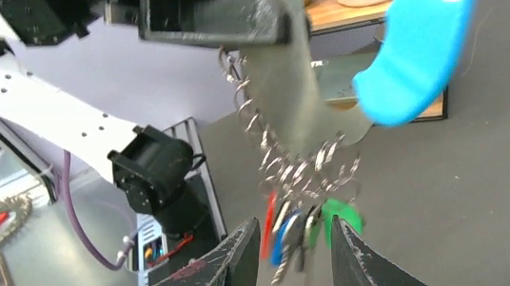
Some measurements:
What's the forward offset of the keys at <299, 225> from the fingertips along the tool axis? Use inches.
0.4 in
